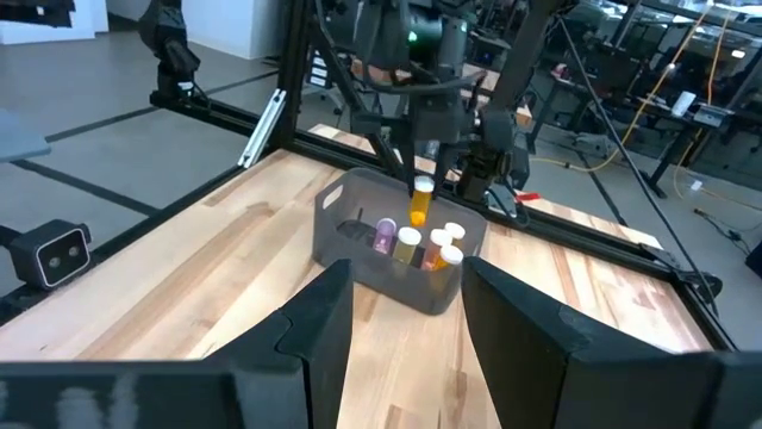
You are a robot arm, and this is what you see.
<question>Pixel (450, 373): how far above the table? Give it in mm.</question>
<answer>0 mm</answer>
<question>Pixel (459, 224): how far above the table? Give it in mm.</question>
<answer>61 mm</answer>
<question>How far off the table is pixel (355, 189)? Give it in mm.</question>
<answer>52 mm</answer>
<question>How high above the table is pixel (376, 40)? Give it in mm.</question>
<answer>253 mm</answer>
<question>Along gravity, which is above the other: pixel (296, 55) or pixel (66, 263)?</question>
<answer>Pixel (296, 55)</answer>
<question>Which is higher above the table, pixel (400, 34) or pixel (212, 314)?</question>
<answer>Pixel (400, 34)</answer>
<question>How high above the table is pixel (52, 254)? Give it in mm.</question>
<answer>43 mm</answer>
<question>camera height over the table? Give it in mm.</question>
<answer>308 mm</answer>
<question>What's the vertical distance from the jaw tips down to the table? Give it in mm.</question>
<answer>238 mm</answer>
